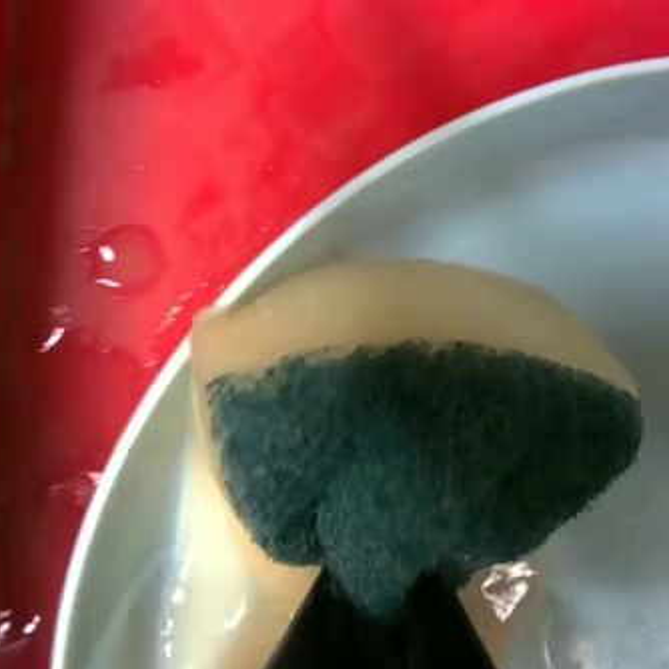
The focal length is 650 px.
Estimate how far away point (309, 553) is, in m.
0.09
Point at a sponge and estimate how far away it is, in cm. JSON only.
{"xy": [421, 419], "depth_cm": 8.4}
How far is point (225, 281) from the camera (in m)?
0.10
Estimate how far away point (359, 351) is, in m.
0.09
